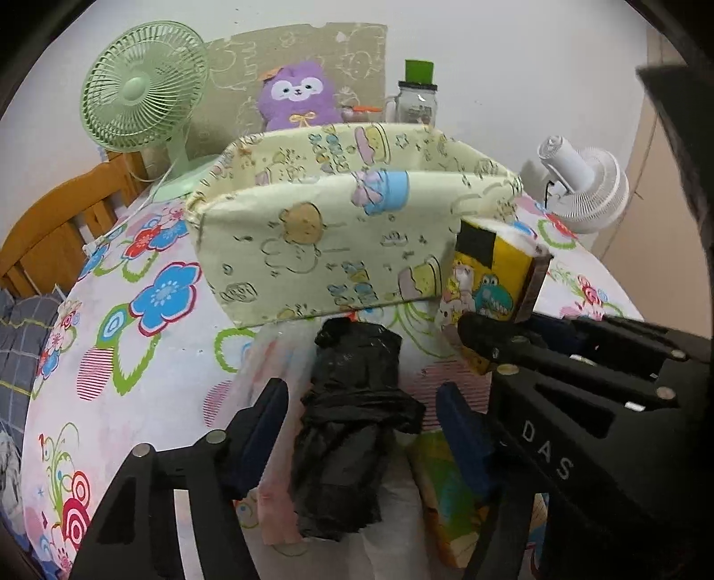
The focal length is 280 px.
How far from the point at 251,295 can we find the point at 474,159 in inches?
7.19

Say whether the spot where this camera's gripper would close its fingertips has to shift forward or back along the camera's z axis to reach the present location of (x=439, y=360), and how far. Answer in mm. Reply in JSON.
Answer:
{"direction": "forward", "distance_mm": 37}

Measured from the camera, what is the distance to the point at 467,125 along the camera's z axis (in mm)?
529

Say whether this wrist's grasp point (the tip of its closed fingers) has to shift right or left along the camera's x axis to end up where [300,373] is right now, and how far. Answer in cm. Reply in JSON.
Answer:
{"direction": "left", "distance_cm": 3.3}

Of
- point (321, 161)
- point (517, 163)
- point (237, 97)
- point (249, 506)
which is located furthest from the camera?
point (517, 163)

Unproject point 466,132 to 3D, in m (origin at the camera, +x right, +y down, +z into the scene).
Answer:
(0.266, -0.452, 0.543)

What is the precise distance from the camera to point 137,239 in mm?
277

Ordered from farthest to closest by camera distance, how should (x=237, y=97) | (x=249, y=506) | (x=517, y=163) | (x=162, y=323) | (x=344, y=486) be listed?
(x=517, y=163) → (x=237, y=97) → (x=162, y=323) → (x=249, y=506) → (x=344, y=486)

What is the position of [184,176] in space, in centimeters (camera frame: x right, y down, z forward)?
(-30.7, -23.6, 36.3)

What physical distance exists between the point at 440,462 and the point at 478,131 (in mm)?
737

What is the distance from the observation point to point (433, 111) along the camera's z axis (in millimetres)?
390

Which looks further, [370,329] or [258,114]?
[258,114]

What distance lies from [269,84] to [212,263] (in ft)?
1.484

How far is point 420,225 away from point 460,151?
104mm

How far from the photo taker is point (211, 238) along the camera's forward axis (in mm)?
116

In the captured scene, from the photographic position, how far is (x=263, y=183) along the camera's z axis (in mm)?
235

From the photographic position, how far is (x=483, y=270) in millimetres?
121

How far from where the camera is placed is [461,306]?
14.3cm

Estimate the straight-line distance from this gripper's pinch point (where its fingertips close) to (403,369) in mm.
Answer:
43

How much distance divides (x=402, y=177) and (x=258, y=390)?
135mm

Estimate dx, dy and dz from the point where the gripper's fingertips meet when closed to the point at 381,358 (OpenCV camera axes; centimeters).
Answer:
(1.1, -1.2, 0.3)

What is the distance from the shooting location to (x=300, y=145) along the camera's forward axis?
21.7 cm

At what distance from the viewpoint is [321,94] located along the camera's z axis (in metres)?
0.364

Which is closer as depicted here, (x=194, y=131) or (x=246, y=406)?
(x=246, y=406)

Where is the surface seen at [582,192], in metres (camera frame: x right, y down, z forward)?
(0.580, -0.312, 0.487)

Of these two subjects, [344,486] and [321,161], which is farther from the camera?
[321,161]

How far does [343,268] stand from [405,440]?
96 millimetres
